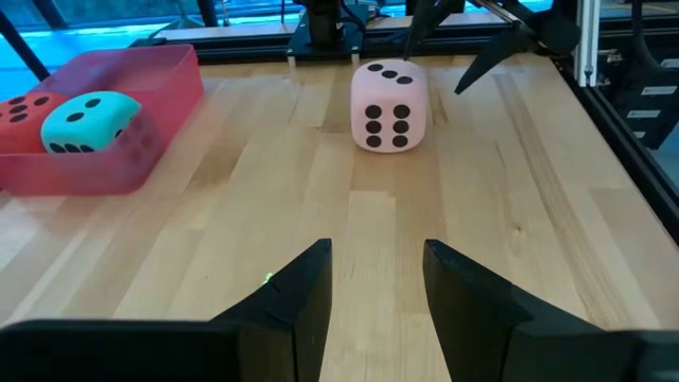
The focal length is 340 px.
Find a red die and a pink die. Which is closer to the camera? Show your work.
Red die: pixel (27, 109), depth ≈ 36.6 cm
Pink die: pixel (389, 94), depth ≈ 32.7 cm
Comparison: 32.7 < 36.6
Closer to the camera: pink die
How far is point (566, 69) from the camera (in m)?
0.48
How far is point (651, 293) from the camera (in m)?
0.26
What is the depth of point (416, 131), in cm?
35.1
